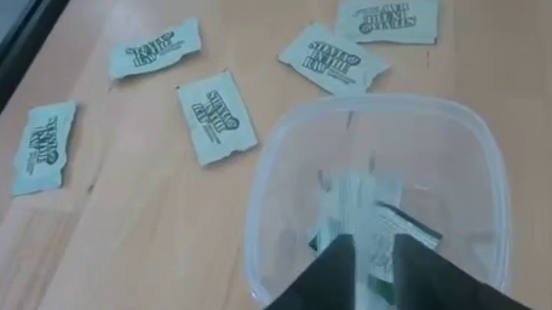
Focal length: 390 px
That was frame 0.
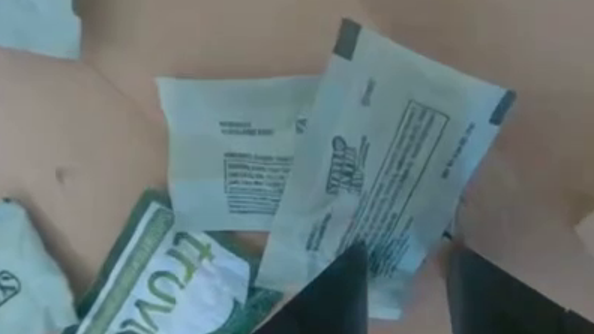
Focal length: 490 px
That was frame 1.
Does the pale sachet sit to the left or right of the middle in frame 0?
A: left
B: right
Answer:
A
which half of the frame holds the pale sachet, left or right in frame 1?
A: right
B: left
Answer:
A
